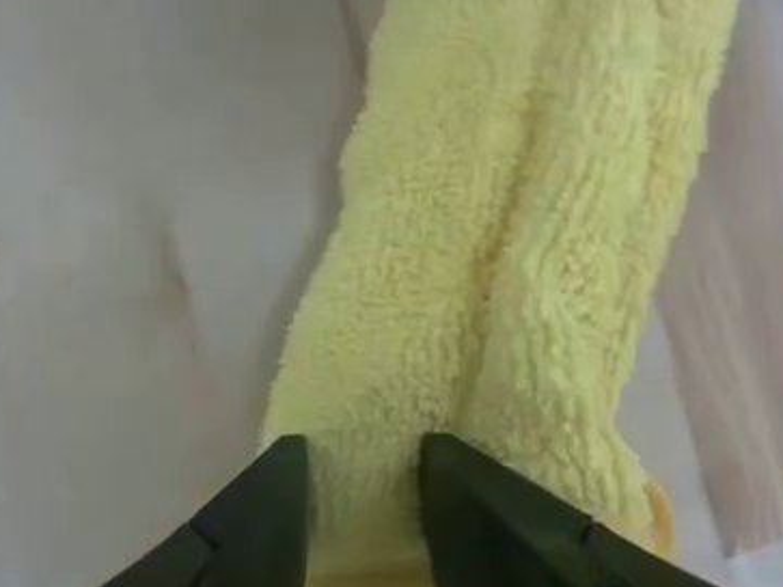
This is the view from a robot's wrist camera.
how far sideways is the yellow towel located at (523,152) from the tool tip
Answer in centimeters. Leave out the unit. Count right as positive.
+2.5
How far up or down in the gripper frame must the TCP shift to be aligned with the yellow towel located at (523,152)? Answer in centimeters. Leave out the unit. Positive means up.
+4.5
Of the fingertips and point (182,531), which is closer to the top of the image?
the fingertips
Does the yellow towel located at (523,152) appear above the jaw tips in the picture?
yes
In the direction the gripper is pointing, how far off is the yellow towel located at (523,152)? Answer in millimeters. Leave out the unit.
17
